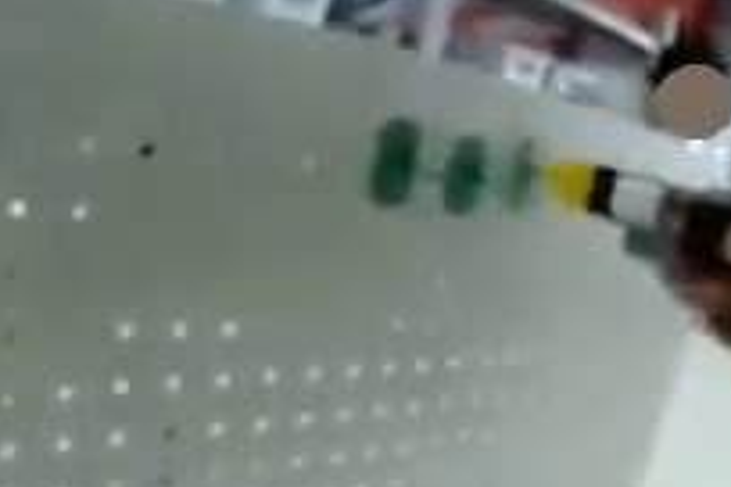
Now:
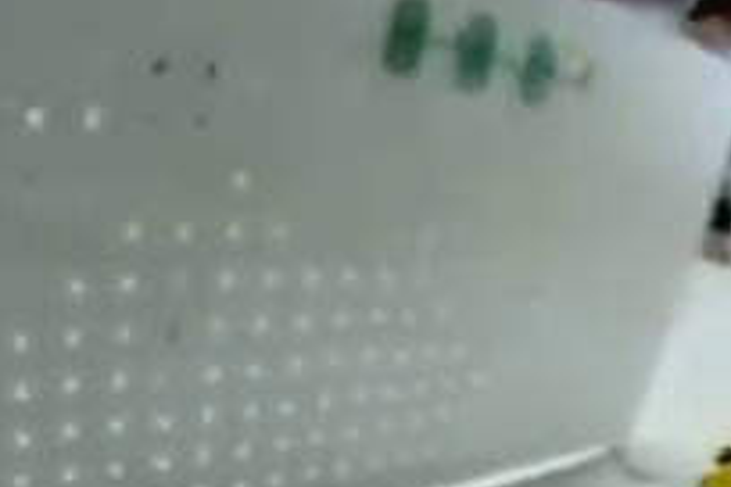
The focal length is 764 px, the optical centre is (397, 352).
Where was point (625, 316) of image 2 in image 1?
[617, 411]
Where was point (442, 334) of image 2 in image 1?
[436, 451]
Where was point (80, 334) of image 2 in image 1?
[65, 481]
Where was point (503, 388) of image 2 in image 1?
out of view
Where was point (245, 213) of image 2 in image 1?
[231, 347]
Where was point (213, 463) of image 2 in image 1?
out of view
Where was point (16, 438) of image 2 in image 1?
out of view
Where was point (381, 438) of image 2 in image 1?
out of view
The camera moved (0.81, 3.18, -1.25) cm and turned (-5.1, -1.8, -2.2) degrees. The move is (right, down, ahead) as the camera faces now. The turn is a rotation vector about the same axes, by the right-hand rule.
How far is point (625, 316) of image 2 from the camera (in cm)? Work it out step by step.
In image 1: (617, 411)
Lens distortion: too large to triangulate
Depth by eye ≈ 61.5 cm
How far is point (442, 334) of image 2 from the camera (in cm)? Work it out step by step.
In image 1: (436, 451)
Lens distortion: small
With the camera's turn undone = (436, 451) rotated by (5.1, 1.8, 2.2) degrees = (457, 384)
Disparity in y = 384 − 334 = 50 px
Pixels from centre = 384 − 352 = 32 px
Depth = (focal length × move down − pixels from centre × move ahead) ÷ disparity = (764 × 3.18 − 32 × (-1.25)) ÷ 50 = (2429.52 − (-40)) ÷ 50 = 2469.52 ÷ 50 = 49.4 cm
